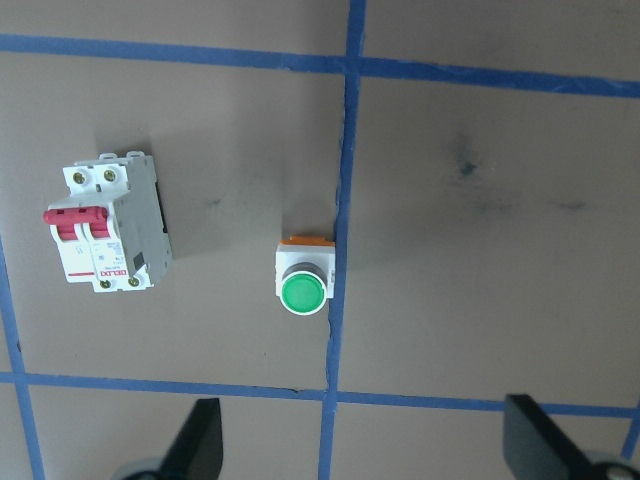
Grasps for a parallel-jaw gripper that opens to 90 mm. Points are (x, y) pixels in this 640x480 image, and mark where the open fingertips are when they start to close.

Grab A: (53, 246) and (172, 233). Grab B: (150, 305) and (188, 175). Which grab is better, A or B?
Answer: A

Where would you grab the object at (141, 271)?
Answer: [[37, 222], [180, 228]]

